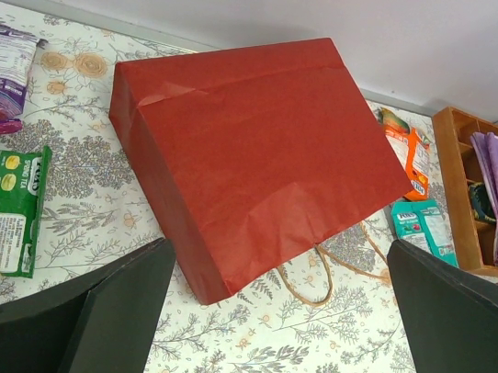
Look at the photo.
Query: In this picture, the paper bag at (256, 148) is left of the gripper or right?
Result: Left
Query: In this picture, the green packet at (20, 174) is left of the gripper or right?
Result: Left
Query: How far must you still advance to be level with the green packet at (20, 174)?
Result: Around 17.5 cm
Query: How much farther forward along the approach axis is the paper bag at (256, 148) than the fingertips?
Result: Around 21.5 cm
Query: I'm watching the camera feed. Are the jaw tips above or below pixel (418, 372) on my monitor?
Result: Above
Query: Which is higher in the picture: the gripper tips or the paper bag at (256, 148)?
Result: The paper bag at (256, 148)
